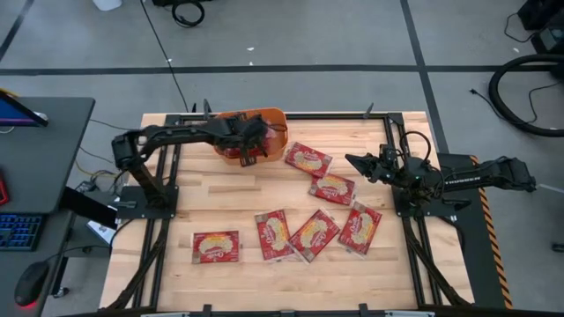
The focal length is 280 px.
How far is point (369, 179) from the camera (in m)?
0.79
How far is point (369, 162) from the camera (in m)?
0.84
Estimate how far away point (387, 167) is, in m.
0.85
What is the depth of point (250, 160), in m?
0.95
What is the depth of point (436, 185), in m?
0.84
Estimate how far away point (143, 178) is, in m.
0.80
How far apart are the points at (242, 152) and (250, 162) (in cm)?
4.7
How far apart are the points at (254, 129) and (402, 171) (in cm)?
44.8
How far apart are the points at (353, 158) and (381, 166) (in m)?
0.10
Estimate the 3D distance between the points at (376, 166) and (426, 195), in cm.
24.9
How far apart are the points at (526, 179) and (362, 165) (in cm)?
43.2
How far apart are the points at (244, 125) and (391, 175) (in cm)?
46.5
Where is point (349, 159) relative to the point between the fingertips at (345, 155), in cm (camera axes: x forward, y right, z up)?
-1.0, 0.9, -1.4
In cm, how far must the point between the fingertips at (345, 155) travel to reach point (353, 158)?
2.8
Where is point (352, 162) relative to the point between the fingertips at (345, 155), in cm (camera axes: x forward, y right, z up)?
-1.3, 1.9, -2.2
